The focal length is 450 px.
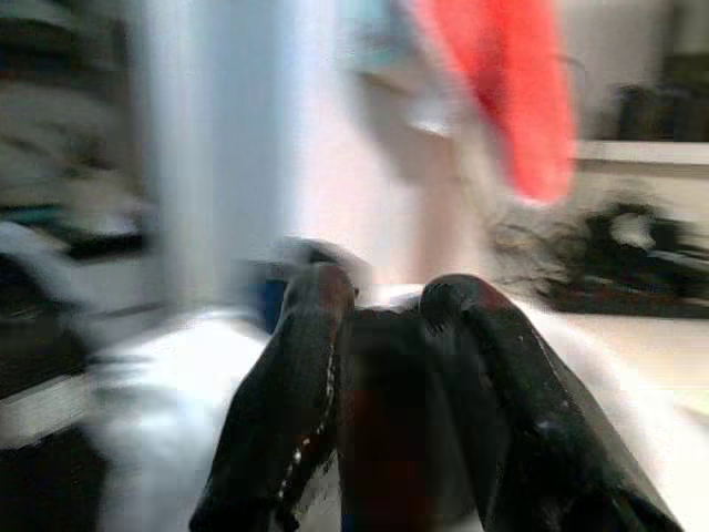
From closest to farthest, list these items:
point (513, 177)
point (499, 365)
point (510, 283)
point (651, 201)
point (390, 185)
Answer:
point (499, 365) < point (513, 177) < point (390, 185) < point (510, 283) < point (651, 201)

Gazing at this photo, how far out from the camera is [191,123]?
392 millimetres

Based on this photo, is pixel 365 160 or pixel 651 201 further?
pixel 651 201

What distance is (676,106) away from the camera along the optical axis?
823 mm

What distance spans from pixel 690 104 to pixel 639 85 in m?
0.092

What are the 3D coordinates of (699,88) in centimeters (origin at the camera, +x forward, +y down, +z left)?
(81.0, -30.9, -63.1)

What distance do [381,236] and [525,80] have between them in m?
0.178

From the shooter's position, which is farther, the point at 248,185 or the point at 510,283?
the point at 510,283

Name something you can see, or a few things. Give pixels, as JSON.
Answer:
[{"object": "dark garment", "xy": [382, 443]}]

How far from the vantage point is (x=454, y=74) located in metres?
0.340

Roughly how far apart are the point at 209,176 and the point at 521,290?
0.451 m

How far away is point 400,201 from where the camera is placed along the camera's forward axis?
43.4 centimetres

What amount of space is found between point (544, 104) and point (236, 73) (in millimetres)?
244

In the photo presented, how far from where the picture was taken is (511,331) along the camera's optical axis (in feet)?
0.225

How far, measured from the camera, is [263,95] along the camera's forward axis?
34.7cm

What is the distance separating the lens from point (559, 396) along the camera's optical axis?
2.30 inches

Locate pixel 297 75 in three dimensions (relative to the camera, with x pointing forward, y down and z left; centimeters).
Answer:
(32.5, -13.3, 4.1)

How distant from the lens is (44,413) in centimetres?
41.1
